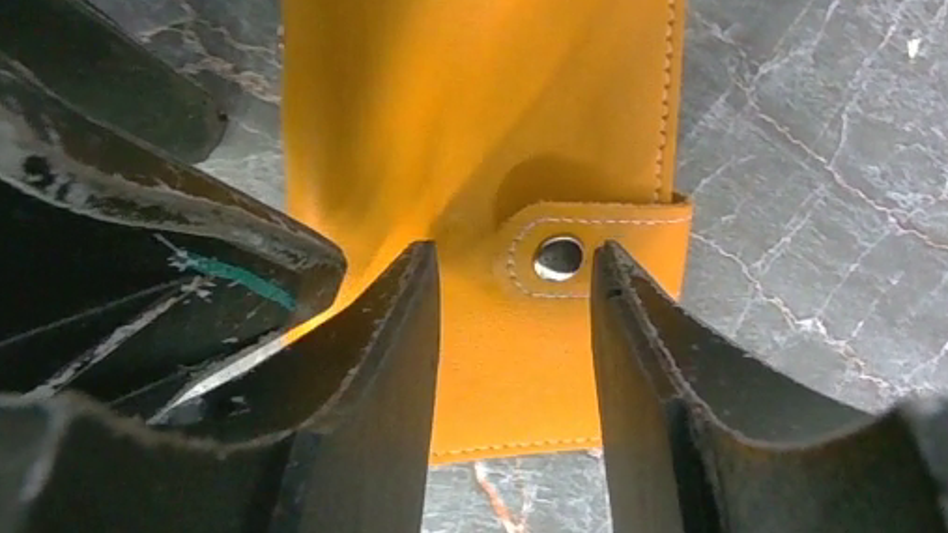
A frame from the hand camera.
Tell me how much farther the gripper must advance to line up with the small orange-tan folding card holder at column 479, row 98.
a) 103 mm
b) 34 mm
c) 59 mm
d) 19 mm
d
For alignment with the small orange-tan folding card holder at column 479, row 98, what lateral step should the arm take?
6 mm to the left
